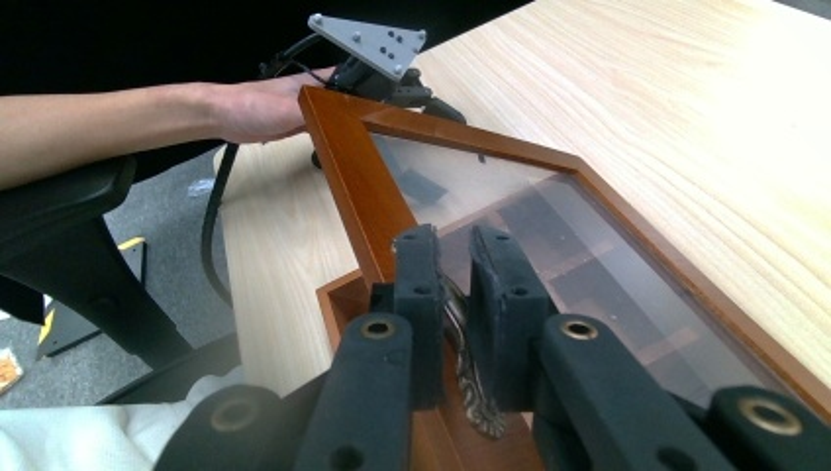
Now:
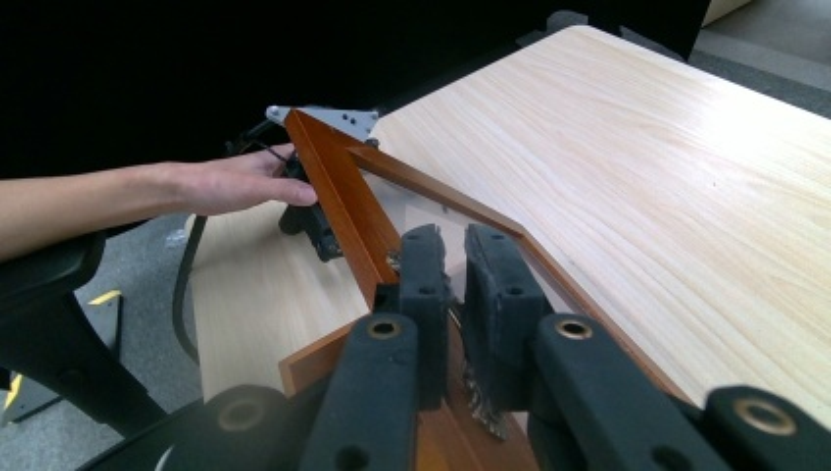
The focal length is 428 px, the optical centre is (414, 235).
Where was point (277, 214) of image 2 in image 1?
[309, 150]
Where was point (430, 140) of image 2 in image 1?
[471, 77]
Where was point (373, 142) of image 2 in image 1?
[414, 73]
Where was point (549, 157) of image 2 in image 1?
[603, 96]
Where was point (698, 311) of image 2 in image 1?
[770, 256]
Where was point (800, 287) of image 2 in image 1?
out of view
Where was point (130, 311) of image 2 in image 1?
[154, 257]
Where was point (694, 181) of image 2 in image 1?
[769, 121]
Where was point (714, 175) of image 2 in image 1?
[793, 115]
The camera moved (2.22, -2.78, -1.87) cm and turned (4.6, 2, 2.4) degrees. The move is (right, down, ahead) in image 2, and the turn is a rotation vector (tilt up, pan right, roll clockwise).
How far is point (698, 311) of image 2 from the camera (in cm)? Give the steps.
In image 1: (770, 256)
Lens distortion: small
Corrected for the turn = (770, 256) rotated by (-4.6, -2, -2.4) degrees = (749, 275)
Disparity in x = 749 − 698 = 51 px
Pixels from centre = 749 − 414 = 335 px
Depth = (focal length × move right − pixels from centre × move ahead) / disparity = (428 × 2.22 − 335 × (-1.87)) / 51 = (950.16 − (-626.45)) / 51 = 1576.61 / 51 = 30.9 cm
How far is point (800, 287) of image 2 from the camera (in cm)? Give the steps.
In image 1: out of view, so can't triangulate
Estimated depth ≈ 29.8 cm
